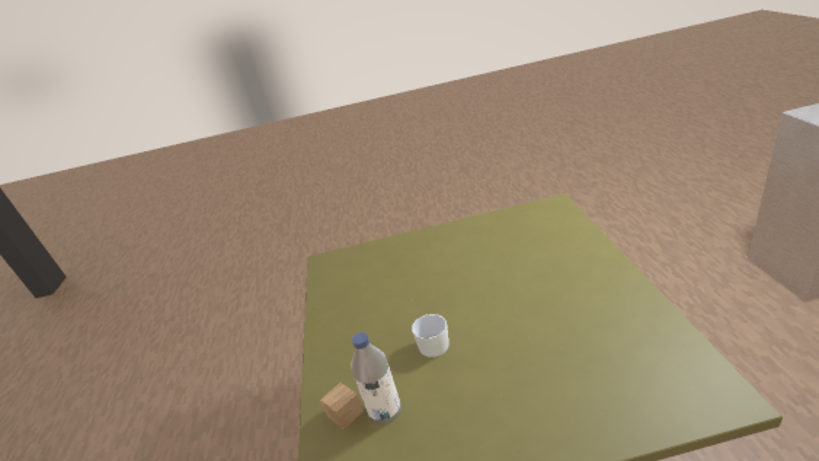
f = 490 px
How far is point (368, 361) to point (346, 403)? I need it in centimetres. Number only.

13.4

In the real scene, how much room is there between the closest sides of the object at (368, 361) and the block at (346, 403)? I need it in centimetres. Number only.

1.1

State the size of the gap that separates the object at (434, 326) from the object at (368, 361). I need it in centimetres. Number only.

12.5

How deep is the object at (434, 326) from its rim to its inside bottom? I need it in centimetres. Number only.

6.0

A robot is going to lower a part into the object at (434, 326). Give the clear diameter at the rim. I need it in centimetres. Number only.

7.6

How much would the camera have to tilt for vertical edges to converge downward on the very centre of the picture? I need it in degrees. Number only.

60

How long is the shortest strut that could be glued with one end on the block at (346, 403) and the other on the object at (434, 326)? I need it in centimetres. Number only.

18.2

